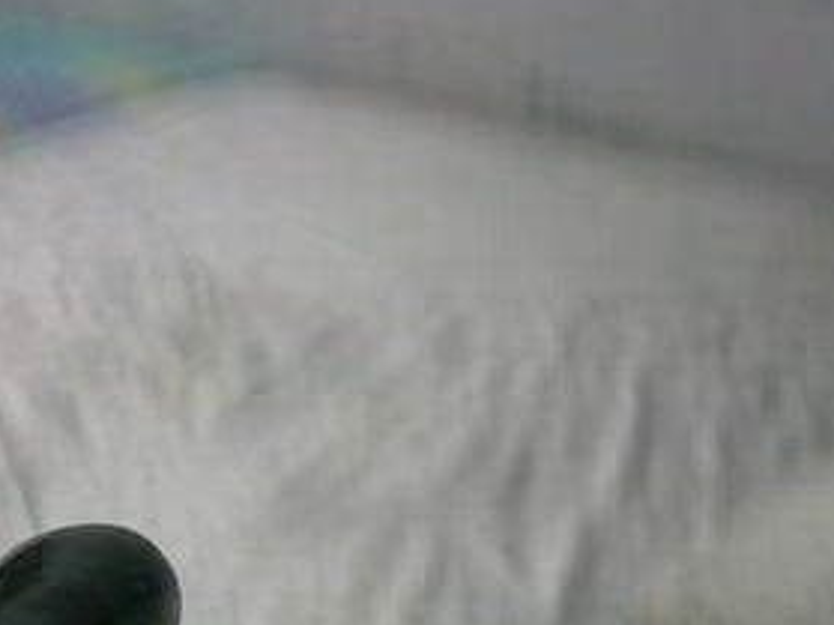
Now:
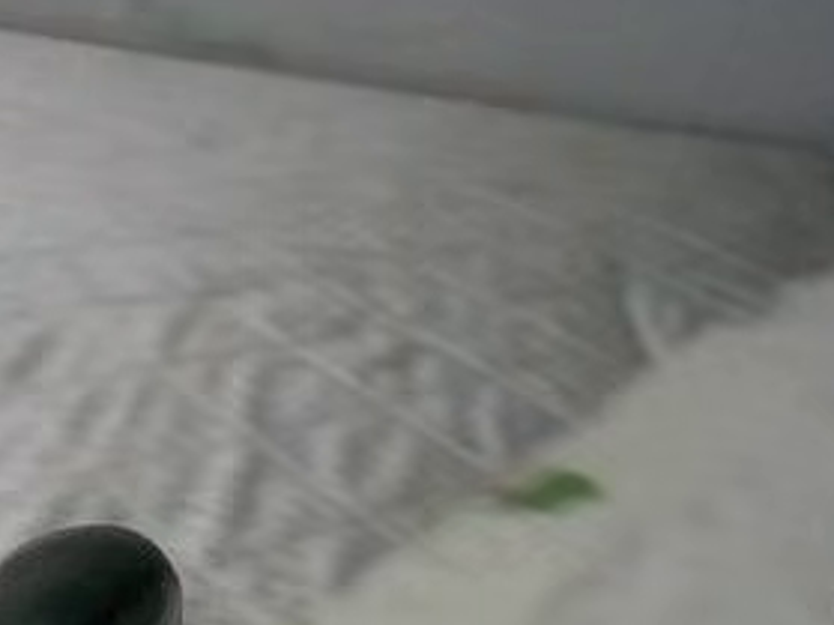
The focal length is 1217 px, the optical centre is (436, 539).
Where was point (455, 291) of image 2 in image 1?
[816, 332]
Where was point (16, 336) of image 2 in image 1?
[441, 320]
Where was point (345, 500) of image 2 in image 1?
[721, 471]
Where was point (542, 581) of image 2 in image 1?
out of view
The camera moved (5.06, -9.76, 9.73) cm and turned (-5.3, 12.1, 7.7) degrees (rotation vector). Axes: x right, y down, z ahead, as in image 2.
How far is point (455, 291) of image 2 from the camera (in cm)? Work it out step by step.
Match in image 1: (816, 332)
Lens distortion: small
Corrected for the turn = (816, 332) rotated by (5.3, -12.1, -7.7) degrees = (516, 193)
Shift in y = 193 - 291 = -98 px
Pixels from centre = 193 - 539 = -346 px
Depth = (focal length * move down - pixels from centre * move ahead) / shift = (1217 * (-9.76) - (-346) * 9.73) / (-98) = (-11877.92 - (-3366.58)) / (-98) = -8511.34 / (-98) = 86.9 cm
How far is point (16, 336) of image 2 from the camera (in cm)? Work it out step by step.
Match in image 1: (441, 320)
Lens distortion: small
Corrected for the turn = (441, 320) rotated by (5.3, -12.1, -7.7) degrees = (139, 214)
Shift in x = 139 - 16 = 123 px
Pixels from centre = 139 - 436 = -297 px
Depth = (focal length * move right - pixels from centre * move ahead) / shift = (1217 * 5.06 - (-297) * 9.73) / 123 = (6158.02 - (-2889.81)) / 123 = 9047.83 / 123 = 73.6 cm
